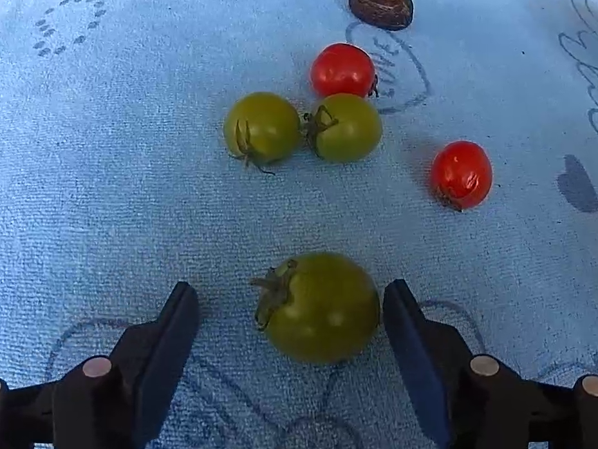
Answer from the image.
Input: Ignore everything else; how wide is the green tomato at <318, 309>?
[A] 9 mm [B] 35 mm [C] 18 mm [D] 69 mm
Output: [B] 35 mm
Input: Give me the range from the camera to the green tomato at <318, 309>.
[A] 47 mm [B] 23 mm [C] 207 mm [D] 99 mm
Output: [D] 99 mm
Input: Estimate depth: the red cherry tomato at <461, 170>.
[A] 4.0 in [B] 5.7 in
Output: [B] 5.7 in
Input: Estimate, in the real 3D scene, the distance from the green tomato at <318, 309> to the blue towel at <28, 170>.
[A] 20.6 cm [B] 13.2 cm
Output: [B] 13.2 cm
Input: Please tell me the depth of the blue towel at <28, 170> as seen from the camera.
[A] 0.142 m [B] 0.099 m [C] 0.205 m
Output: [A] 0.142 m
